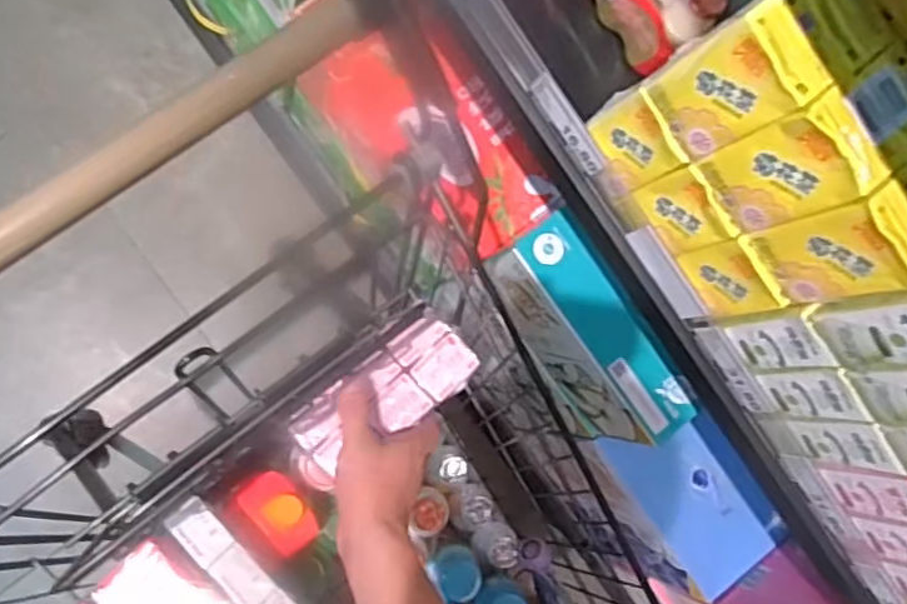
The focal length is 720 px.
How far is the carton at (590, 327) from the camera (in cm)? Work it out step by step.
Edge pixels: (526, 232), (652, 443)
Physical size: about 28.1 cm
Apparent size = sqrt((652 - 526)^2 + (443 - 232)^2) = 246 px
Depth = focal length * physical size / apparent size = 720 * 28.1 / 246 = 82.2 cm
